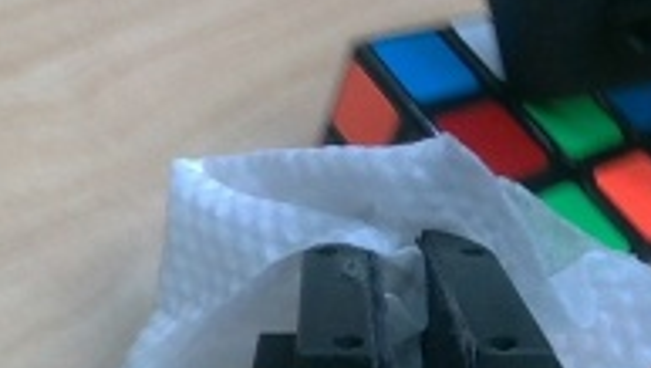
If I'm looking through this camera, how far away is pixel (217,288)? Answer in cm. I'd say 9.6 cm.
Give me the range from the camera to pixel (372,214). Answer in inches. It's 3.8 in away.
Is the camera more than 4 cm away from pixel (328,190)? yes
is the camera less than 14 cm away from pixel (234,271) yes
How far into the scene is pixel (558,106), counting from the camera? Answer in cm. Close to 14.7 cm.
